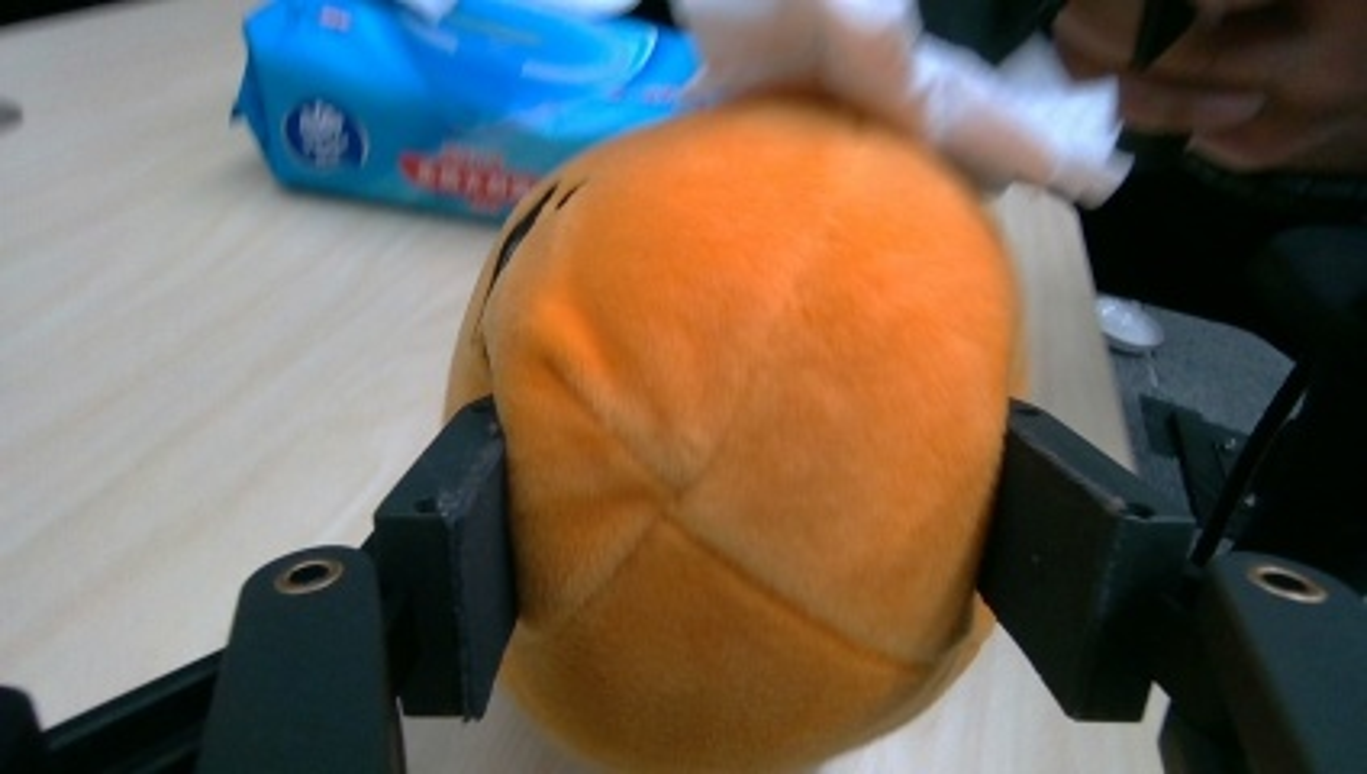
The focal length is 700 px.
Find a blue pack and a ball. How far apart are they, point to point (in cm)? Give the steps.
Blue pack: at (469, 104), depth: about 26.9 cm
Ball: at (743, 436), depth: about 7.3 cm
Offset across the image: about 14.5 cm
Depth offset = 26.9 - 7.3 = 19.6 cm
Distance = sqrt(offset across the image^2 + depth offset^2) = sqrt(14.5^2 + 19.6^2) = 24.4 cm
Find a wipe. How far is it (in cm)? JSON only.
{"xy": [920, 75], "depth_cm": 9.7}
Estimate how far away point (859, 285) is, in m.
0.07
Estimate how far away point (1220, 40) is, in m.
0.15
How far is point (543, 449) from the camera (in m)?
0.08
